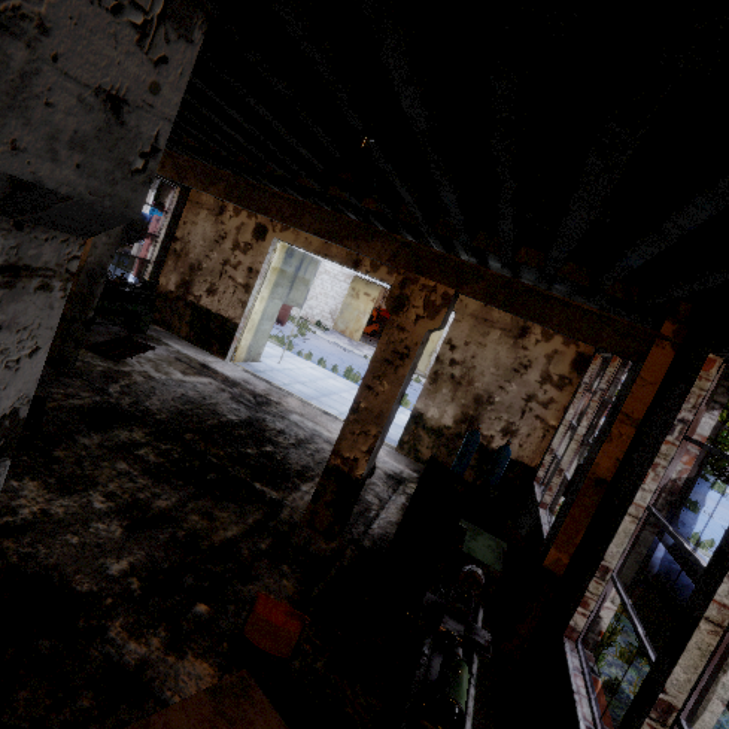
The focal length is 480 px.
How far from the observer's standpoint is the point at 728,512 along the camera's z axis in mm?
29161

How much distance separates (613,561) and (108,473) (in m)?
5.97

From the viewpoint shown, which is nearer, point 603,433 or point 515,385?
point 603,433

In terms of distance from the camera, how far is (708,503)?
29.4 meters

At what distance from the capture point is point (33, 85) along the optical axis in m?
0.83

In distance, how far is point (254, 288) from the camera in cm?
1357

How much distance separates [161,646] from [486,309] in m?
9.72

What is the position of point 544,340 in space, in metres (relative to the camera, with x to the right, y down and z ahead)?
(4.22, -0.60, 11.39)

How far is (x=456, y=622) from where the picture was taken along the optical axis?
389cm

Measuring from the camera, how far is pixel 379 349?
664cm

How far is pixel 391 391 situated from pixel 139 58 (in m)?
5.78

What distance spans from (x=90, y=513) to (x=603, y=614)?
18.1 ft

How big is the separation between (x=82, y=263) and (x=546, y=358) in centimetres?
991

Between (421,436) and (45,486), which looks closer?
(45,486)

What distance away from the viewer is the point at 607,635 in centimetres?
725

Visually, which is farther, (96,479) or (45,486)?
(96,479)

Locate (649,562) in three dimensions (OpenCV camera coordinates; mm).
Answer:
(5121, 3546, 9019)

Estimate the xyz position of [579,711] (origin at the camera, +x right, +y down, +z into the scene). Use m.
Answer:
(1.73, 2.79, 4.07)

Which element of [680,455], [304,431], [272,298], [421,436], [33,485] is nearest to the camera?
[680,455]

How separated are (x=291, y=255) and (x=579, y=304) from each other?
402 inches

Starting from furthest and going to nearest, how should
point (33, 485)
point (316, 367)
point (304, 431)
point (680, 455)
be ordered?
point (316, 367) > point (304, 431) > point (33, 485) > point (680, 455)

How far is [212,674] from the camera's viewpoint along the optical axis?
410cm

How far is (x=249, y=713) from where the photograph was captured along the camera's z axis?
9.87ft
